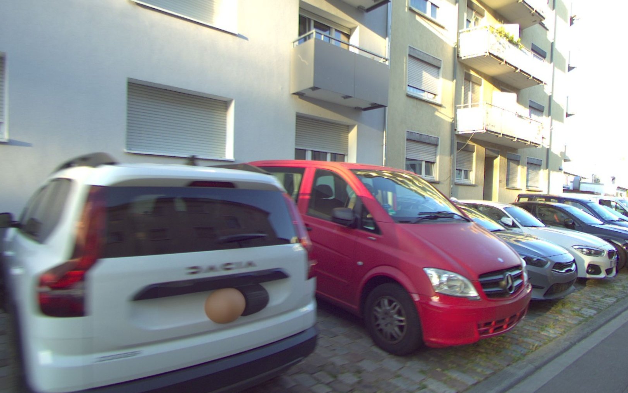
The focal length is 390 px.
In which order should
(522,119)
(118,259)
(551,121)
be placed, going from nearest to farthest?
1. (118,259)
2. (522,119)
3. (551,121)

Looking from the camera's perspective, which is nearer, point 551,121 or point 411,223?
point 411,223

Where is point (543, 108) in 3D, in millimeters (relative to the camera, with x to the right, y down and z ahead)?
(12430, -4574, 20397)

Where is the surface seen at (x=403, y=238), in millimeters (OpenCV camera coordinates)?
(868, 389, 3679)

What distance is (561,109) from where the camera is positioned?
21.5 metres

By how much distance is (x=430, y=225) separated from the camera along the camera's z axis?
3.85m

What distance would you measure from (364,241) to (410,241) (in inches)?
20.5

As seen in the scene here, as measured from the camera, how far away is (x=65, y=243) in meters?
3.18

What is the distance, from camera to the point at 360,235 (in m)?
4.06

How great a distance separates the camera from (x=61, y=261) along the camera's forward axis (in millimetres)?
3016

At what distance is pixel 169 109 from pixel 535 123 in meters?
15.5

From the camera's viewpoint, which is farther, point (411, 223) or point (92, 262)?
point (411, 223)

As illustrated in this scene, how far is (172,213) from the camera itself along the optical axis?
6.96 ft

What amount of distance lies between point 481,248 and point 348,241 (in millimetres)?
1337

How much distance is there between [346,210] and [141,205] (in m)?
2.39

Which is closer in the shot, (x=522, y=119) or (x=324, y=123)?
(x=324, y=123)

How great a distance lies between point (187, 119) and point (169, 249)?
20.3ft

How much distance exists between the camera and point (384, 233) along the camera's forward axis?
3.82m

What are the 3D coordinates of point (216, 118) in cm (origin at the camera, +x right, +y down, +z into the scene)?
(-223, -173, 901)

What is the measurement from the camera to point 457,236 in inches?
149

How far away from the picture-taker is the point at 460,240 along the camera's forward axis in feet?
12.2

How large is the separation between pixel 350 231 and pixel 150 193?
248 cm

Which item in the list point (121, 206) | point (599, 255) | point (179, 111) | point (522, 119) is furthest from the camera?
point (522, 119)
